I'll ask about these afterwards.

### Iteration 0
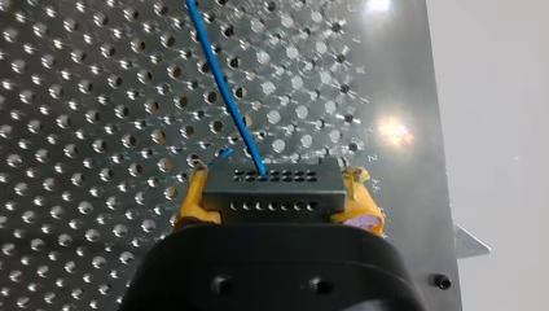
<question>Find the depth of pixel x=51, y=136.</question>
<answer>About 10.4 in.</answer>
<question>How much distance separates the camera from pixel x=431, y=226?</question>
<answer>About 10.9 in.</answer>

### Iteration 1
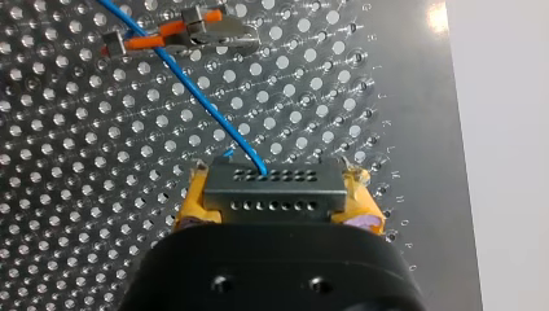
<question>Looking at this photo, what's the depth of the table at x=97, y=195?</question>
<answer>About 12.7 in.</answer>
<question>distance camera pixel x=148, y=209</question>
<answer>About 12.7 in.</answer>

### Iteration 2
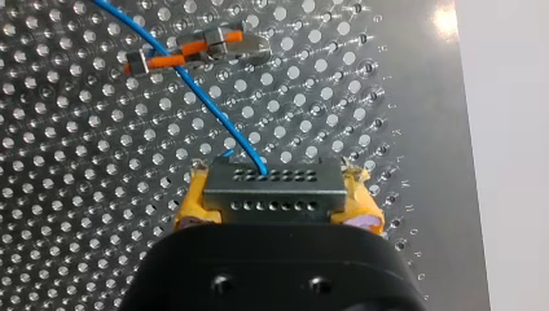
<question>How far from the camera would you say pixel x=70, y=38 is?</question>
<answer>About 11.5 in.</answer>
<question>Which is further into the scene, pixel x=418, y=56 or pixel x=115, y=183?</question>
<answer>Pixel x=115, y=183.</answer>
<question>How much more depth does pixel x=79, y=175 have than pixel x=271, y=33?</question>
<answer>About 1.9 in.</answer>
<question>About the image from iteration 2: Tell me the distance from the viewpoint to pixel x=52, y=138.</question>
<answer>About 12.4 in.</answer>
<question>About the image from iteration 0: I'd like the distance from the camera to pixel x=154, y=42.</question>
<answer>About 10.1 in.</answer>
